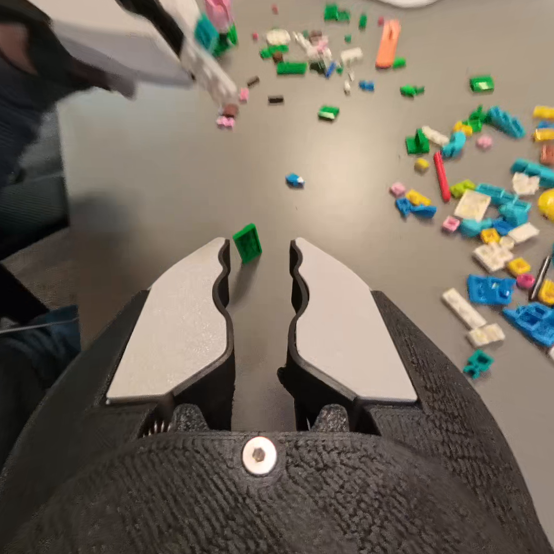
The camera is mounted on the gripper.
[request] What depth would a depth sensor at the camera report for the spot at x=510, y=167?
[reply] 212 millimetres
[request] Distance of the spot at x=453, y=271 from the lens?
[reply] 184 millimetres
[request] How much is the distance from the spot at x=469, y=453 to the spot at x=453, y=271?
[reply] 151 millimetres
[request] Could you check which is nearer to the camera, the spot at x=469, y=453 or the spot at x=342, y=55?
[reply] the spot at x=469, y=453
